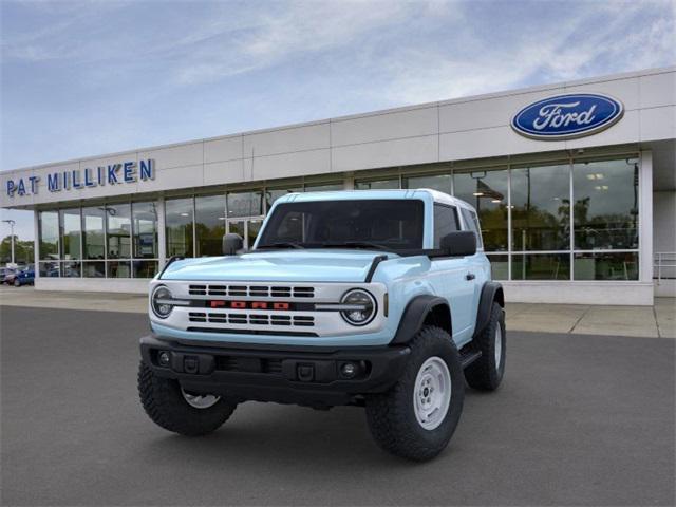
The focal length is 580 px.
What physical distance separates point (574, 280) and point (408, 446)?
1230 cm

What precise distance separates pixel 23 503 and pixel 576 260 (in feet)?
45.3

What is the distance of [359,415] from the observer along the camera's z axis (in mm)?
5102

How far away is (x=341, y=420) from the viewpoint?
4938 millimetres

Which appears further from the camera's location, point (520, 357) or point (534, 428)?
point (520, 357)

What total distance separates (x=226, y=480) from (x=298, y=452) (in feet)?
2.18

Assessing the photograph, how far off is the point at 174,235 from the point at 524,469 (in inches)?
779

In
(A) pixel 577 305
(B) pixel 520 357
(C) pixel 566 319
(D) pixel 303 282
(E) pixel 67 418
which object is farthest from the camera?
(A) pixel 577 305

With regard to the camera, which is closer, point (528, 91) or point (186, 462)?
point (186, 462)

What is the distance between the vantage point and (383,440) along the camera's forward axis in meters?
3.63

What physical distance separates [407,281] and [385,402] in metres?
0.79

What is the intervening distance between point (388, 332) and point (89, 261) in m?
23.7

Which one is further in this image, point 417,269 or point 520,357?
point 520,357

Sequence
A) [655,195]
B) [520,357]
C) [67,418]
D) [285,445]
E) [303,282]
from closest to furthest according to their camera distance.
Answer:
[303,282]
[285,445]
[67,418]
[520,357]
[655,195]

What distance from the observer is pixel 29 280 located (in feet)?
117

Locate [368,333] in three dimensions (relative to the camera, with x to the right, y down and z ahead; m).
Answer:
(0.18, 0.48, 3.48)

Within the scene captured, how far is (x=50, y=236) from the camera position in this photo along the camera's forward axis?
2645 centimetres

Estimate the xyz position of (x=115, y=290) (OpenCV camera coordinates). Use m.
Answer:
(-8.88, 1.50, 23.22)

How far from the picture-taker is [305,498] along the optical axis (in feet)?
11.1

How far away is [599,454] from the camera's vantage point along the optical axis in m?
4.04

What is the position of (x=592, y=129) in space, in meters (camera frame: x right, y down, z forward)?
(5.92, -2.89, 13.56)

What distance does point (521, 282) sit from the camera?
15.3m

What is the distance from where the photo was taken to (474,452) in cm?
410
